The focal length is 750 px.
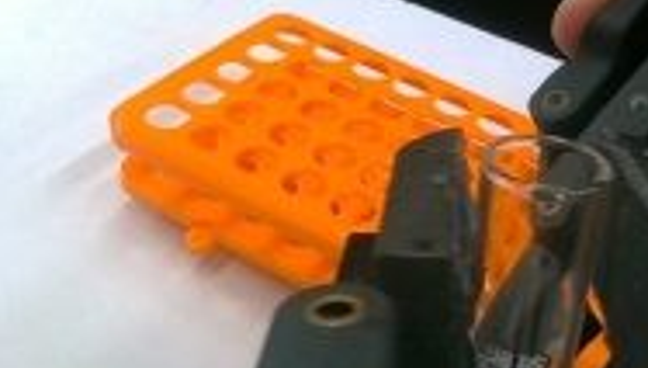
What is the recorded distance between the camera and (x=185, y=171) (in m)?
0.307

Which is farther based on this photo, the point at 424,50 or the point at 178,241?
the point at 424,50

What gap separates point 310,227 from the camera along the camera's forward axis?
0.934 feet

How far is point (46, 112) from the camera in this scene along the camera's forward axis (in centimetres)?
39.8

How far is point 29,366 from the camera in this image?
289 mm

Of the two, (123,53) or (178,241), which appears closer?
(178,241)

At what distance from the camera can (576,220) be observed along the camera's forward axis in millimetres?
82

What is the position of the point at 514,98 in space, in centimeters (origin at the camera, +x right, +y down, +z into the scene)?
(11.3, -5.0, 43.3)

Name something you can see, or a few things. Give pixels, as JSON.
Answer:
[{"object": "clear glass tube", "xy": [528, 289]}]

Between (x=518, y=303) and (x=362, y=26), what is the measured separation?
41.9 cm

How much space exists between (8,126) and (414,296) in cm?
34.8

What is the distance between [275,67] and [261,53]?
3.6 centimetres

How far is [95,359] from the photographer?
0.959 feet

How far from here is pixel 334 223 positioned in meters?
0.283

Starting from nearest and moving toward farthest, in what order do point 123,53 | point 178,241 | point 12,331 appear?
point 12,331
point 178,241
point 123,53

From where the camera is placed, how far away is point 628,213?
0.083 metres

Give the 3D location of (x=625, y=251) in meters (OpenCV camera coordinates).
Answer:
(0.035, 0.008, 0.083)

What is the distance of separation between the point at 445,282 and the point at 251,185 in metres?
0.224
